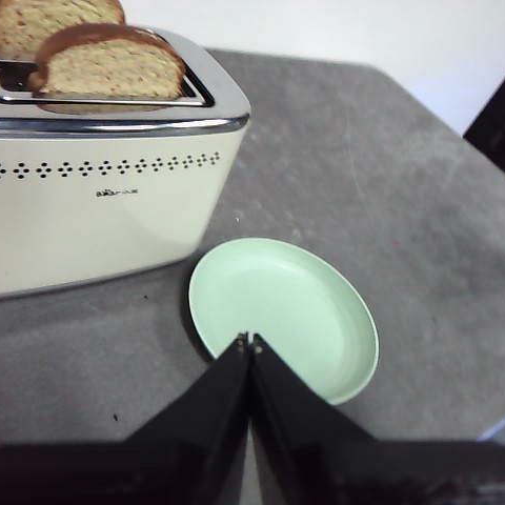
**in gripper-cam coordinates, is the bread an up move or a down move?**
up

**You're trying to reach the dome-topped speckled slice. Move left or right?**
left

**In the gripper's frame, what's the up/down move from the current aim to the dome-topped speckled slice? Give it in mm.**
up 76 mm

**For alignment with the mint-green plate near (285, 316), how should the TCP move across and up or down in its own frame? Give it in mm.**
right 38 mm, down 161 mm

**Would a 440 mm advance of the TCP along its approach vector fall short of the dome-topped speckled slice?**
no

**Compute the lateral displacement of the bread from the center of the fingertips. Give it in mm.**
left 143 mm

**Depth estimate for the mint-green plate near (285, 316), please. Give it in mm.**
492 mm

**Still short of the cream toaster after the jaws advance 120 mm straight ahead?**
yes

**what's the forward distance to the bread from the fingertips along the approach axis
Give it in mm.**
260 mm

